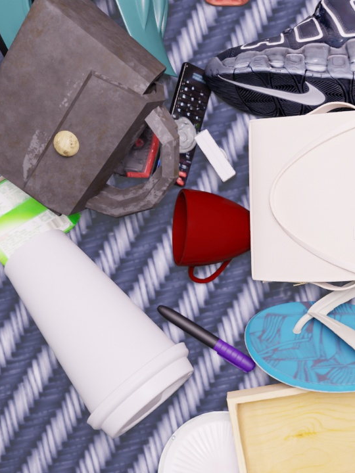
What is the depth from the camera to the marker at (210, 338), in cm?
70.8
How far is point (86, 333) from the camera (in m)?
0.609
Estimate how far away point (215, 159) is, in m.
0.681
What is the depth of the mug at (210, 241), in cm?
68.7
